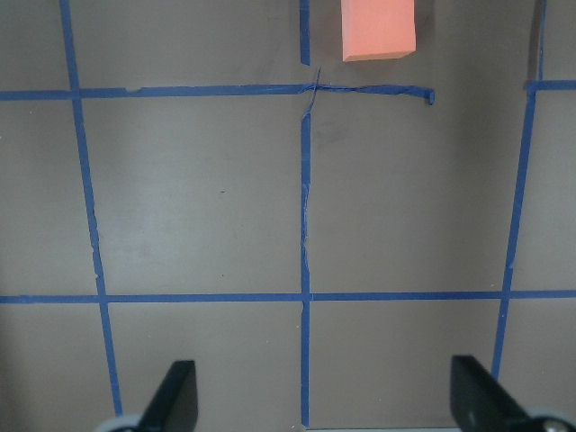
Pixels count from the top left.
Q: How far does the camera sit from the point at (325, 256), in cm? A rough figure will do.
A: Depth: 49cm.
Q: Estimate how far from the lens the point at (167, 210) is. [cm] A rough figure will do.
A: 48cm.
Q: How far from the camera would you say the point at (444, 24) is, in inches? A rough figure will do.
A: The point at (444, 24) sits about 17in away.
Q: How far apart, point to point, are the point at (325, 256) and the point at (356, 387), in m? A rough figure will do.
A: Roughly 0.18m.
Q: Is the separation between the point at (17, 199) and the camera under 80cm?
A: Yes
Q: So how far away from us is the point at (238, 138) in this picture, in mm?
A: Depth: 455mm.
